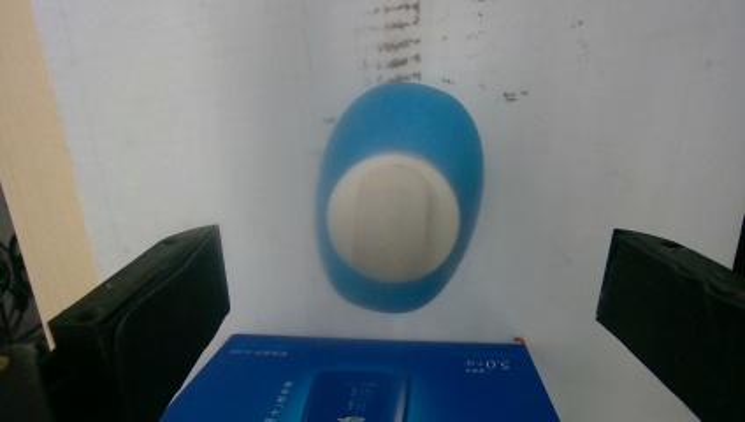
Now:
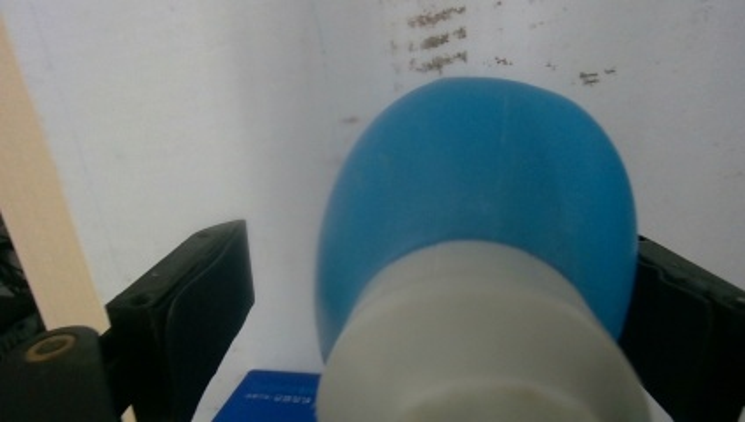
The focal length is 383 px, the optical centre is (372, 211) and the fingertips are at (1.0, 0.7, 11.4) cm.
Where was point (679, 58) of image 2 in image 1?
[571, 86]
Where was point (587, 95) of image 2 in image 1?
[508, 110]
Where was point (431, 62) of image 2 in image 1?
[393, 78]
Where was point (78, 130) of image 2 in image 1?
[92, 119]
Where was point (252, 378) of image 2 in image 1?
[234, 339]
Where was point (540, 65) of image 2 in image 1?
[474, 86]
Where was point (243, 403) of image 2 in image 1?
[228, 357]
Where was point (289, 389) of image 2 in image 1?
[268, 346]
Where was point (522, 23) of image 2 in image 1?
[462, 53]
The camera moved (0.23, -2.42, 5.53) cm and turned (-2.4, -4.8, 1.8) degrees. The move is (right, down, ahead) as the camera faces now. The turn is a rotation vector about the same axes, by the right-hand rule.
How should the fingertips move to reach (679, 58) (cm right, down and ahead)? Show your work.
In image 1: (571, 86)
Lens distortion: small
Corrected for the turn = (571, 86) rotated by (2.4, 4.8, -1.8) degrees = (613, 54)
Parallax in x = 613 − 679 = -66 px
Pixels from centre = 613 − 372 = 241 px
Depth = (focal length × move right − pixels from centre × move ahead) / parallax = (383 × 0.23 − 241 × 5.53) / (-66) = (88.09 − 1332.73) / (-66) = -1244.64 / (-66) = 18.9 cm
Right of the camera ≈ 15.3 cm
Down from the camera ≈ -7.6 cm
From the fingertips = (right, down, depth) − fingertips = (15.3, -7.6, 18.9) − (1.0, 0.7, 11.4) = (14.3, -8.3, 7.5) cm
Would closing now pinch that exact spot? no
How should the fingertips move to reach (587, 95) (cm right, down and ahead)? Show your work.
In image 1: (508, 110)
Lens distortion: small
Corrected for the turn = (508, 110) rotated by (2.4, 4.8, -1.8) degrees = (544, 84)
Parallax in x = 544 − 587 = -43 px
Pixels from centre = 544 − 372 = 172 px
Depth = (focal length × move right − pixels from centre × move ahead) / parallax = (383 × 0.23 − 172 × 5.53) / (-43) = (88.09 − 951.16) / (-43) = -863.07 / (-43) = 20.1 cm
Right of the camera = (x − centre x) × depth / focal length = (587 − 372) × 20.1 / 383 = 11.3 cm
Down from the camera = (y − centre y) × depth / focal length = (95 − 211) × 20.1 / 383 = -6.1 cm
From the fingertips = (right, down, depth) − fingertips = (11.3, -6.1, 20.1) − (1.0, 0.7, 11.4) = (10.3, -6.8, 8.7) cm
Would closing now pinch that exact spot? no
